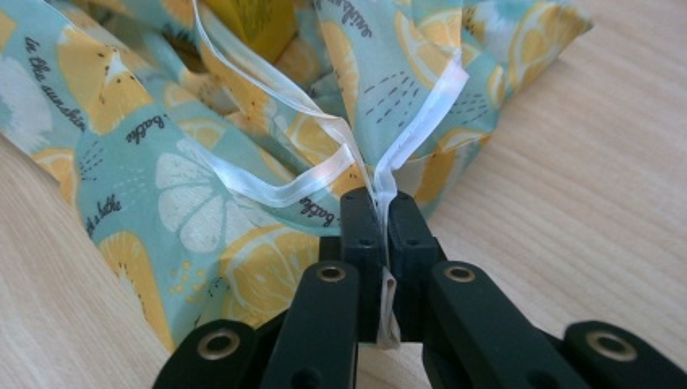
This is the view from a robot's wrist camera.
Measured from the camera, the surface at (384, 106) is 0.11 m away.
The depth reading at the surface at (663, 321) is 0.13 m.
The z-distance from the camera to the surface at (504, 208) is 0.15 m.
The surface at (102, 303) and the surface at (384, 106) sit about 0.14 m from each other.
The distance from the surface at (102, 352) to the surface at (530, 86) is 0.22 m.
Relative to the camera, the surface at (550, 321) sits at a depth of 0.13 m.
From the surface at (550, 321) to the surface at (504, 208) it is 0.05 m.
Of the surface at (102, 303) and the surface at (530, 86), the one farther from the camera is the surface at (530, 86).
